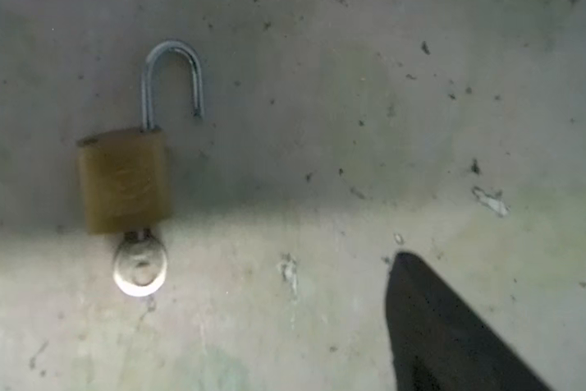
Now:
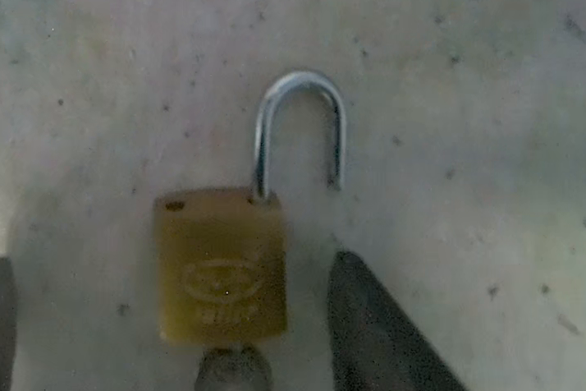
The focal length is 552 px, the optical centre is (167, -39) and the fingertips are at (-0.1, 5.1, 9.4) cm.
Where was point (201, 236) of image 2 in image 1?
[110, 157]
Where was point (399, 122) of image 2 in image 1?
[236, 70]
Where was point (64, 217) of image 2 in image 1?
[12, 165]
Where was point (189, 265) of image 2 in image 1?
[104, 177]
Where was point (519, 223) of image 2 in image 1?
[319, 129]
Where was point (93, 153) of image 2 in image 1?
[31, 115]
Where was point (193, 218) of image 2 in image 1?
[103, 147]
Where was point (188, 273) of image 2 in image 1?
[103, 183]
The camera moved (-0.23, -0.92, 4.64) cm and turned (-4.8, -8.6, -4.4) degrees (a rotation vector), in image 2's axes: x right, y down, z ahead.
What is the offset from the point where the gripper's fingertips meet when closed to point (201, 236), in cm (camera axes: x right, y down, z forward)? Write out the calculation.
In image 1: (110, 157)
Lens distortion: small
With the camera's turn undone = (110, 157) rotated by (4.8, 8.6, 4.4) degrees = (181, 104)
Parallax in y = 104 - 236 = -132 px
Pixels from centre = 104 - (-39) = 143 px
Depth = (focal length * move down - pixels from centre * move ahead) / parallax = (552 * (-0.92) - 143 * 4.64) / (-132) = (-507.84 - 663.52) / (-132) = -1171.36 / (-132) = 8.9 cm
Right of the camera: about 0.6 cm
Down from the camera: about 4.1 cm
From the fingertips = (right, down, depth) - fingertips = (0.6, 4.1, 8.9) - (-0.1, 5.1, 9.4) = (0.7, -1.0, -0.5) cm
Is that point where the fingertips would close? maybe
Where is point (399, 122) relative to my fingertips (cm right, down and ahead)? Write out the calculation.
In image 1: (236, 70)
Lens distortion: small
With the camera's turn undone = (236, 70) rotated by (4.8, 8.6, 4.4) degrees = (314, 33)
Parallax in y = 33 - 122 = -89 px
Pixels from centre = 33 - (-39) = 72 px
Depth = (focal length * move down - pixels from centre * move ahead) / parallax = (552 * (-0.92) - 72 * 4.64) / (-89) = (-507.84 - 334.08) / (-89) = -841.92 / (-89) = 9.5 cm
Right of the camera: about 4.0 cm
Down from the camera: about 2.6 cm
From the fingertips = (right, down, depth) - fingertips = (4.0, 2.6, 9.5) - (-0.1, 5.1, 9.4) = (4.1, -2.5, 0.1) cm
Is that point where the fingertips would close? no
